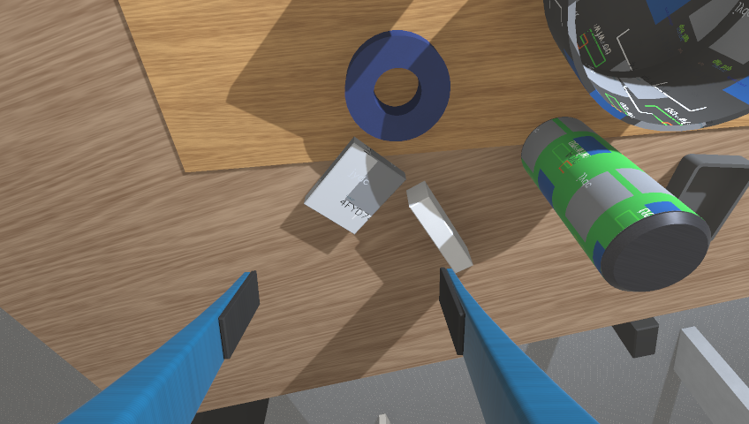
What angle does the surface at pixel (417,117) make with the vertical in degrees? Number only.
90
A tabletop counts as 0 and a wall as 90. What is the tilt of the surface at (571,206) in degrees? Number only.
90
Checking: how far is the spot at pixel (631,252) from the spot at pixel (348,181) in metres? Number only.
0.19
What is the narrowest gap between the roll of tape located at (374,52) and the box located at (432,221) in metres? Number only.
0.05
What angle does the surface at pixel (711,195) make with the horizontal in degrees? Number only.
0
